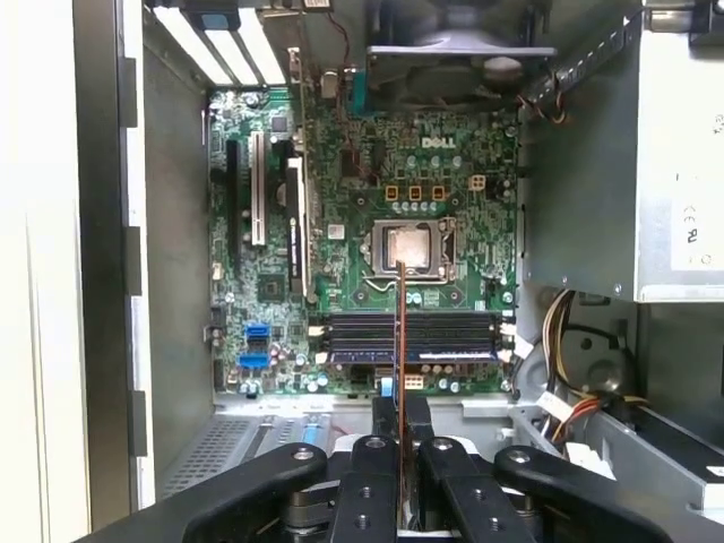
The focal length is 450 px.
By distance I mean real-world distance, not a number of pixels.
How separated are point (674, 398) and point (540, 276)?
13.0cm

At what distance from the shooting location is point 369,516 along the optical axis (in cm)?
8.1

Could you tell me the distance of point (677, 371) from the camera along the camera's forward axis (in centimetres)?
32.1

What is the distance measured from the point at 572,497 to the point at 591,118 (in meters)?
0.23

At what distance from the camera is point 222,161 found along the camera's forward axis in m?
0.35

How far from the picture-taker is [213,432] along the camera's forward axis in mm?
338

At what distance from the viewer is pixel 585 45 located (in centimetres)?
25.3

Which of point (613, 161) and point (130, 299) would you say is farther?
point (613, 161)

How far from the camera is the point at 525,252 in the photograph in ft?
1.20

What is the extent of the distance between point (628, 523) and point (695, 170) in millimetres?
200

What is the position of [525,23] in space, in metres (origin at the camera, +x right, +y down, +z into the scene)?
(0.079, -0.124, 0.216)

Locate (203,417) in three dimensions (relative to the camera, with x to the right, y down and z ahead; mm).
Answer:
(-125, 111, 348)

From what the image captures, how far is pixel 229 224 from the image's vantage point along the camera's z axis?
0.35 metres

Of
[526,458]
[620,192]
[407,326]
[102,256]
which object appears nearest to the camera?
[526,458]

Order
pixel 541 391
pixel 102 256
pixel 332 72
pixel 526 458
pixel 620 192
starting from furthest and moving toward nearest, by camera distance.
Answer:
pixel 541 391 → pixel 332 72 → pixel 620 192 → pixel 102 256 → pixel 526 458

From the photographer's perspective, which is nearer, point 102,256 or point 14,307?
point 102,256

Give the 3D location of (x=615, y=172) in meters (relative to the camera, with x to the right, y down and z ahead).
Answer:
(0.133, -0.055, 0.233)

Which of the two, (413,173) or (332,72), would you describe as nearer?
(332,72)

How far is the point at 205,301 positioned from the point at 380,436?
0.26 m

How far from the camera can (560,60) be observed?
0.907ft

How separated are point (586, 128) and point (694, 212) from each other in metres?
0.08

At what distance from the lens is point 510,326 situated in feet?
1.14

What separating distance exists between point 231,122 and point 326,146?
77mm
